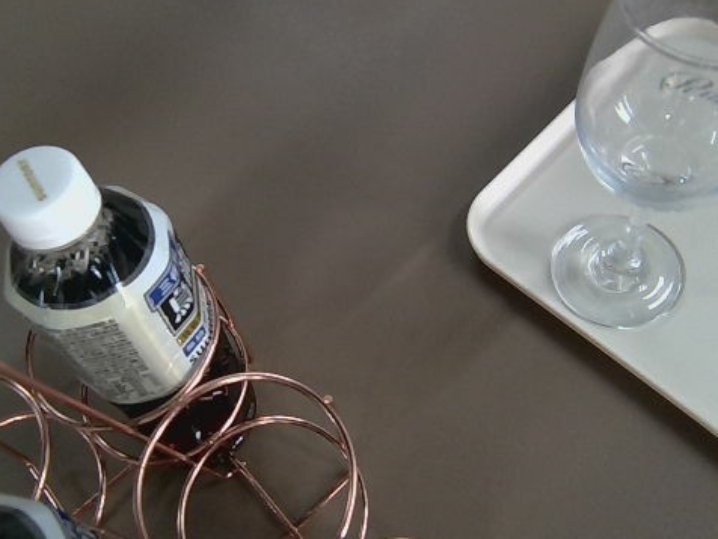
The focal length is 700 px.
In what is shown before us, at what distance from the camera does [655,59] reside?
0.729 ft

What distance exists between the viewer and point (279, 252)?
17.17 inches

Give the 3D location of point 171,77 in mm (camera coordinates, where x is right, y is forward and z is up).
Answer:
(-141, 519, 144)

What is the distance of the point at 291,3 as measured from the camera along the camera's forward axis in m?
0.53

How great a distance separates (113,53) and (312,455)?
358mm

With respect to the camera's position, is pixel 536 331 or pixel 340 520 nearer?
pixel 340 520

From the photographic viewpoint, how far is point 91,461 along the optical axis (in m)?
0.39

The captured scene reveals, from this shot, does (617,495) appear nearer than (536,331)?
Yes

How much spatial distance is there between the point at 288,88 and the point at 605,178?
0.28 metres

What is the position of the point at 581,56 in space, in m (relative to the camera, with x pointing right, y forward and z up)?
(0.147, 0.468, 0.140)

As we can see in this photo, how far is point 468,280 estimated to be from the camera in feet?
1.34

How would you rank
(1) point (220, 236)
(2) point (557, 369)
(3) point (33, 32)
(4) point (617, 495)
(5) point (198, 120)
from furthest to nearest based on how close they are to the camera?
(3) point (33, 32), (5) point (198, 120), (1) point (220, 236), (2) point (557, 369), (4) point (617, 495)

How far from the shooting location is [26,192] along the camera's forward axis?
0.21m

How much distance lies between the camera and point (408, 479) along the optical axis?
0.36 meters

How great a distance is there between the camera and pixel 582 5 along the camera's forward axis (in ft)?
1.60

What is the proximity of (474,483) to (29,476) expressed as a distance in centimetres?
25.3

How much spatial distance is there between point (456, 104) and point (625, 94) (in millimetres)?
234

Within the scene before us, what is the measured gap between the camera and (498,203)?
1.397 feet

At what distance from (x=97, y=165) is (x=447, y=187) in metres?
0.25

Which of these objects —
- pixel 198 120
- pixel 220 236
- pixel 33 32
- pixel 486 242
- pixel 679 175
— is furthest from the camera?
pixel 33 32

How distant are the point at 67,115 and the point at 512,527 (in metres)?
0.42

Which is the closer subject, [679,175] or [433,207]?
[679,175]

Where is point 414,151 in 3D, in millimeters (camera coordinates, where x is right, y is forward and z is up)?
(36, 455, 76)
